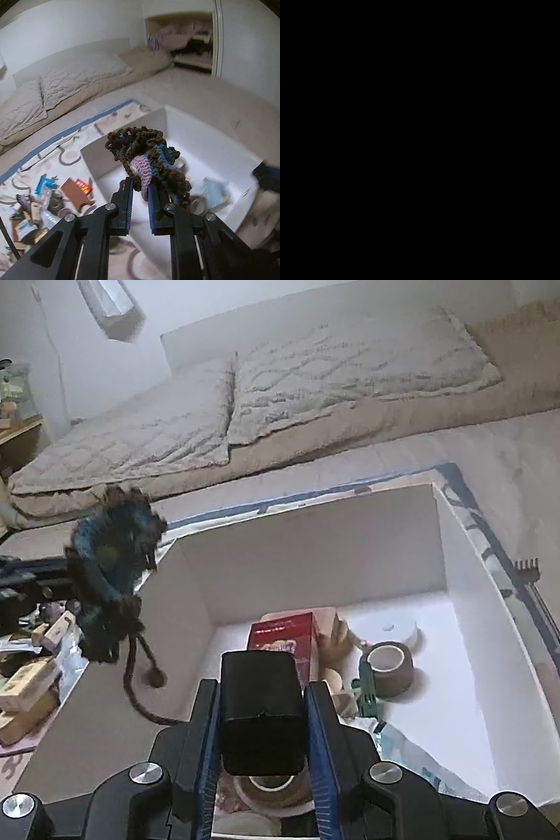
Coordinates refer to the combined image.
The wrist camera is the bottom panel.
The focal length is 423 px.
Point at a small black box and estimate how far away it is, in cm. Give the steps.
Location: (262, 704)
Endpoints: (220, 715), (306, 715)
Size in the image = 306 − 220 = 86 px
True size ≈ 2.2 cm
Distance from the camera = focal length × true size / size in the image = 423 × 2.2 / 86 = 10.8 cm
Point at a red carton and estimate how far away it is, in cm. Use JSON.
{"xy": [284, 639], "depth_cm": 33.4}
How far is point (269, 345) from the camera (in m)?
1.045
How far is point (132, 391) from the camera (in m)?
1.298
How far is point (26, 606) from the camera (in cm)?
16.8
